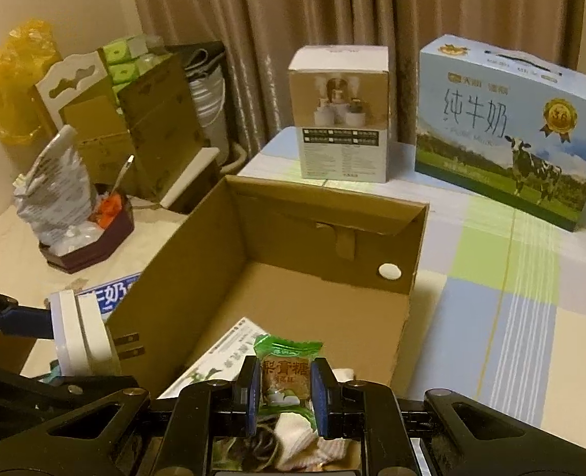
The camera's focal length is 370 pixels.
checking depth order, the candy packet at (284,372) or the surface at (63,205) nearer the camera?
That would be the candy packet at (284,372).
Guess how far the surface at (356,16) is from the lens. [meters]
1.192 meters from the camera.
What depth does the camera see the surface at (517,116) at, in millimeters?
Roughly 416 millimeters.
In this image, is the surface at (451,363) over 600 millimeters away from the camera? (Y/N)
N
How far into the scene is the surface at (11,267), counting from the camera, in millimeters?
About 1000 millimeters.
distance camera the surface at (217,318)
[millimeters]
Estimated at 418 millimeters.
